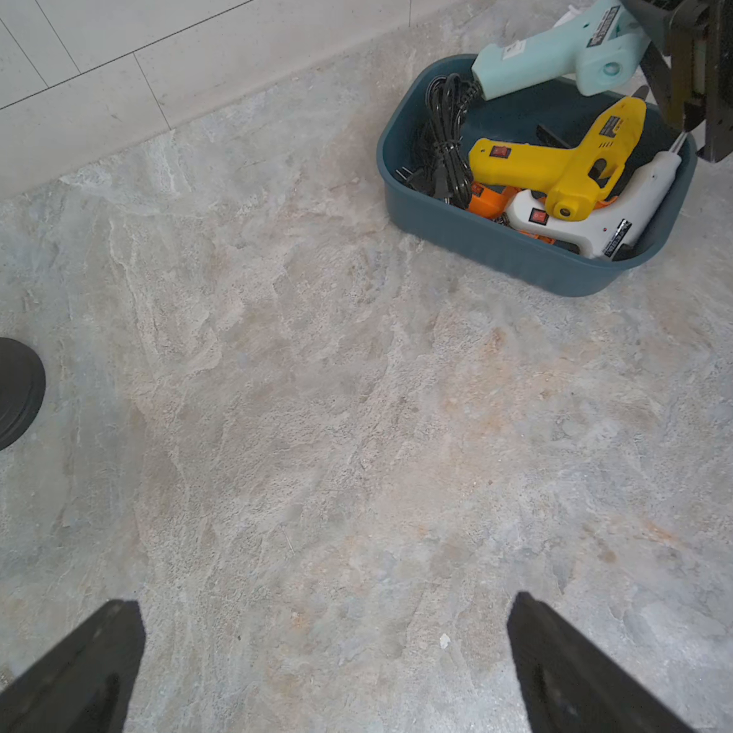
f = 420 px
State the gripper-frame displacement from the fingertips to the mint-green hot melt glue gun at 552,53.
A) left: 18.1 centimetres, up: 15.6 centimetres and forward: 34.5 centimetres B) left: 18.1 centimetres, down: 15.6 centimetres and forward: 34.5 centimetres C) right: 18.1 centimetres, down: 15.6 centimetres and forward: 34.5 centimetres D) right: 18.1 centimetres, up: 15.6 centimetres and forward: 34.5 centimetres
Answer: D
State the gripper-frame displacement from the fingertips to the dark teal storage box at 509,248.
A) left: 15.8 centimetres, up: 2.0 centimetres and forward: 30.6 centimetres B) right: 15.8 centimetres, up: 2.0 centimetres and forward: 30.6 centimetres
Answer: B
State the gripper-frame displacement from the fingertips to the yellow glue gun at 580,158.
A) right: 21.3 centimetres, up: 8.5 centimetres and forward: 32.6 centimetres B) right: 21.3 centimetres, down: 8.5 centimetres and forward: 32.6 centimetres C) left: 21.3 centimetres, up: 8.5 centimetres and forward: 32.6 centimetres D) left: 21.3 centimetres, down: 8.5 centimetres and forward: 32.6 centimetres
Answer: A
